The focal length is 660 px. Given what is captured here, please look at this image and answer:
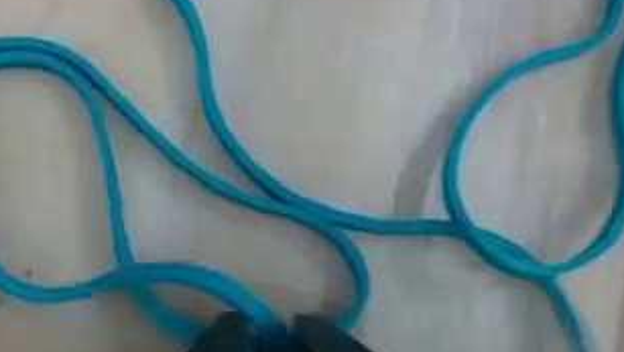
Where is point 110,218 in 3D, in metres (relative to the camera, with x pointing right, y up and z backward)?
(-0.033, -0.007, -0.104)

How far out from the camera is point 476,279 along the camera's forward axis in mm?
115

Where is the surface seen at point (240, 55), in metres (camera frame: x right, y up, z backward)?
(-0.012, 0.020, -0.115)

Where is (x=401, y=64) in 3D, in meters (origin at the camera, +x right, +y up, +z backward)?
(0.015, 0.019, -0.120)

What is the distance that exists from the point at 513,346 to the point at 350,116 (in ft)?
0.155

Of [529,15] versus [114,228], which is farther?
[529,15]

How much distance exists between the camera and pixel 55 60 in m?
0.108

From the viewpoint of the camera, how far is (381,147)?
0.117 metres

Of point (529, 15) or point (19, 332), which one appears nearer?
point (19, 332)

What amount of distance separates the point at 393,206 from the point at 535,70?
3.6 centimetres

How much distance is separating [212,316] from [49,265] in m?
0.028

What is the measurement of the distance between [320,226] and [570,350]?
0.155ft

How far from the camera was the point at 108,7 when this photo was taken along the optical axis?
11.2cm

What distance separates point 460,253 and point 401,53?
0.117 ft

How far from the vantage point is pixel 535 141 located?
122mm

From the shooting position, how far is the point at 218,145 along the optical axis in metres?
0.111

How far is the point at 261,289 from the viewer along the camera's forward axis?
0.108m

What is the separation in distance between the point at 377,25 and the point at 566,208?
0.149 feet

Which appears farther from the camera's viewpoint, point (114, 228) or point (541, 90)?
point (541, 90)

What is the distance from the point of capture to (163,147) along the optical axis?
10.8cm

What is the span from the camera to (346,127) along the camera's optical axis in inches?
4.57
